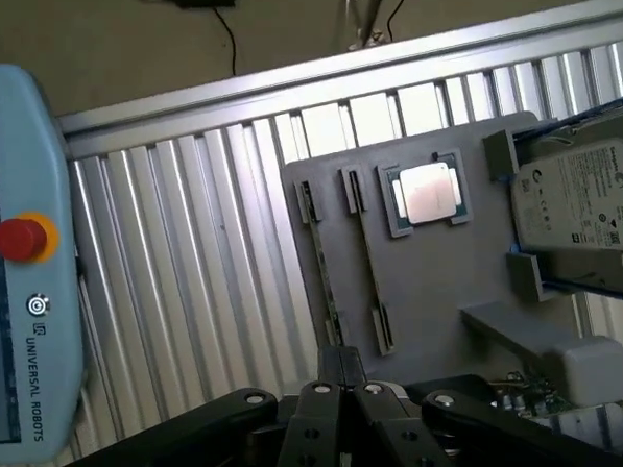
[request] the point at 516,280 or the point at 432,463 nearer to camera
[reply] point at 432,463
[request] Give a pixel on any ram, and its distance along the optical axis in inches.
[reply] 322,259, 12.8 inches
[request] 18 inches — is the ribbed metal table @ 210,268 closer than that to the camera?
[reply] Yes
